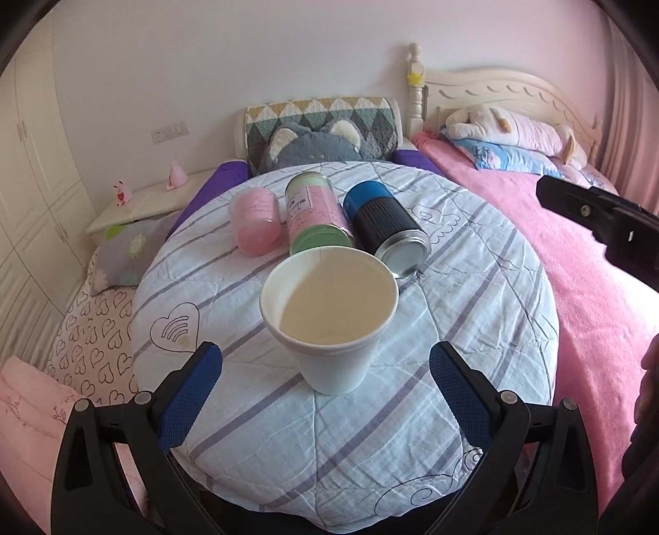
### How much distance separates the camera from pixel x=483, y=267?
254 millimeters

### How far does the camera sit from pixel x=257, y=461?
139 millimeters

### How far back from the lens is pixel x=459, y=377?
79 millimeters

